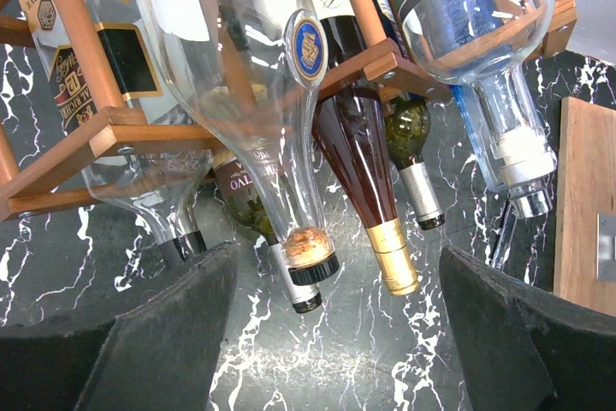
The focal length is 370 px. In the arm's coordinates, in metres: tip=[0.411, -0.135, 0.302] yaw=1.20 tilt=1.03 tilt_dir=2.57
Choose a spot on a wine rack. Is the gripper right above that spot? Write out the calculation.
Wine rack: pixel (116, 133)
Spot straight below the gripper: (307, 253)
Error right in the picture ≈ -0.093 m
Error up in the picture ≈ 0.054 m
Picture right, in the arm's axes = (cos(yaw), sin(yaw)) = (cos(1.20), sin(1.20)) = (0.362, 0.932)
Picture up, in the arm's axes = (-sin(yaw), cos(yaw)) = (-0.932, 0.362)
Move = error right × picture right + error up × picture up = -0.093 × (0.362, 0.932) + 0.054 × (-0.932, 0.362) = (-0.084, -0.067) m
New position = tip + move = (0.411, -0.135) + (-0.084, -0.067) = (0.327, -0.202) m
Length of the move = √((-0.084)² + (-0.067)²) = 0.107 m
Lined up (within 0.02 m)? 0.107 ≥ 0.02, so no
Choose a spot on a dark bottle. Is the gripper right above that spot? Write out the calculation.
Dark bottle: pixel (409, 120)
Spot straight below the gripper: (307, 253)
Error right in the picture ≈ 0.129 m
Error up in the picture ≈ 0.134 m
Picture right, in the arm's axes = (cos(yaw), sin(yaw)) = (cos(1.20), sin(1.20)) = (0.362, 0.932)
Picture up, in the arm's axes = (-sin(yaw), cos(yaw)) = (-0.932, 0.362)
Move = error right × picture right + error up × picture up = 0.129 × (0.362, 0.932) + 0.134 × (-0.932, 0.362) = (-0.078, 0.169) m
New position = tip + move = (0.411, -0.135) + (-0.078, 0.169) = (0.333, 0.034) m
Length of the move = √((-0.078)² + 0.169²) = 0.186 m
Lined up (within 0.02 m)? 0.186 ≥ 0.02, so no
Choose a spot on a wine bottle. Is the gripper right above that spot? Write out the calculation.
Wine bottle: pixel (348, 116)
Spot straight below the gripper: (307, 253)
Error right in the picture ≈ 0.045 m
Error up in the picture ≈ 0.105 m
Picture right, in the arm's axes = (cos(yaw), sin(yaw)) = (cos(1.20), sin(1.20)) = (0.362, 0.932)
Picture up, in the arm's axes = (-sin(yaw), cos(yaw)) = (-0.932, 0.362)
Move = error right × picture right + error up × picture up = 0.045 × (0.362, 0.932) + 0.105 × (-0.932, 0.362) = (-0.082, 0.080) m
New position = tip + move = (0.411, -0.135) + (-0.082, 0.080) = (0.329, -0.055) m
Length of the move = √((-0.082)² + 0.080²) = 0.115 m
Lined up (within 0.02 m)? 0.115 ≥ 0.02, so no
